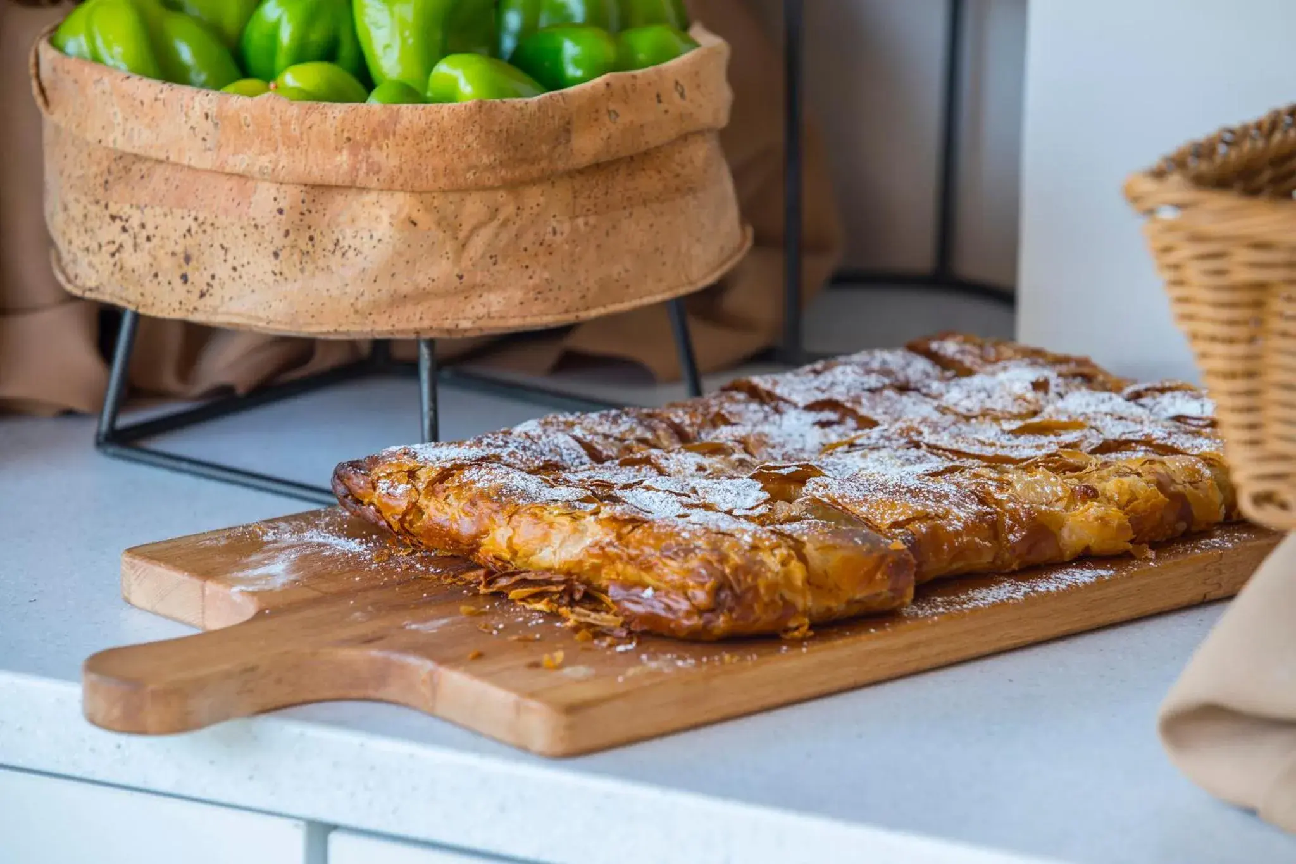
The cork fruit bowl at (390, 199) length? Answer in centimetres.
27.4 cm
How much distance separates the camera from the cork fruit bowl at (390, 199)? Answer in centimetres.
92.8 cm
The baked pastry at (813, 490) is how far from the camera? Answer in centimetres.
85.8 cm
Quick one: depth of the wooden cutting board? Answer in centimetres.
77.6 cm
